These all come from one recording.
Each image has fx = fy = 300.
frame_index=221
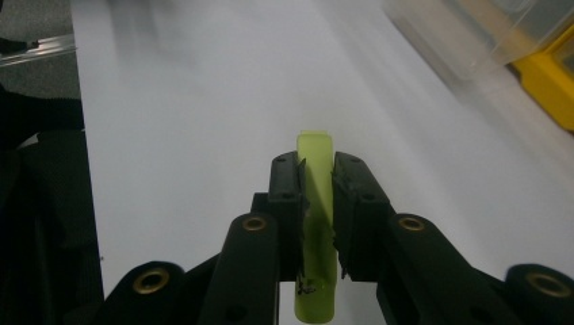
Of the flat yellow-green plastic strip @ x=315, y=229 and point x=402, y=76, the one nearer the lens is the flat yellow-green plastic strip @ x=315, y=229.
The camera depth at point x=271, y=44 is 27.7 cm.
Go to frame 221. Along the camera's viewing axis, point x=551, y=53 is 24.4 cm out.
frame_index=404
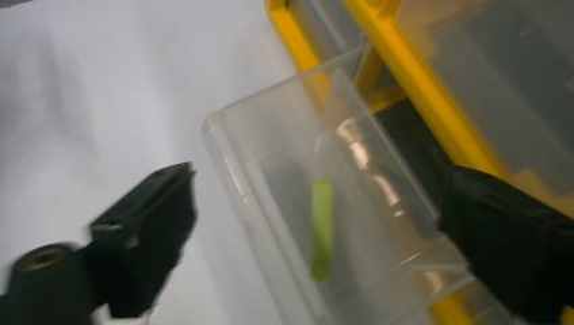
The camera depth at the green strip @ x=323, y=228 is 19.6 cm.
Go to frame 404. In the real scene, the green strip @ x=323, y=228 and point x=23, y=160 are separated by 25.0 cm, point to point.
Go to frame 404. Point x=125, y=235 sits 6.0 cm from the camera.
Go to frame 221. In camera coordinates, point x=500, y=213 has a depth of 21.0 cm.
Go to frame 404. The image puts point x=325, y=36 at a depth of 21.1 cm.
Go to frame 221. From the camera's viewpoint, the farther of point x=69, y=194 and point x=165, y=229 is point x=69, y=194.
